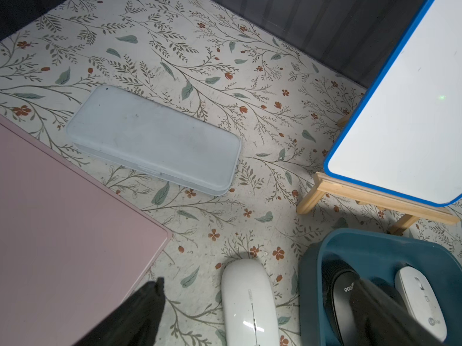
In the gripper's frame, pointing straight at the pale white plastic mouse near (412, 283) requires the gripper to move down.
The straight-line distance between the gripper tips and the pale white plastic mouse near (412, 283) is 33 centimetres.
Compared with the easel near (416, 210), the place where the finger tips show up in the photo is lower.
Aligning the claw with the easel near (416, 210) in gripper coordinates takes 22 centimetres right and 7 centimetres down.
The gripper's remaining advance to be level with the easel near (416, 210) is 16 centimetres.
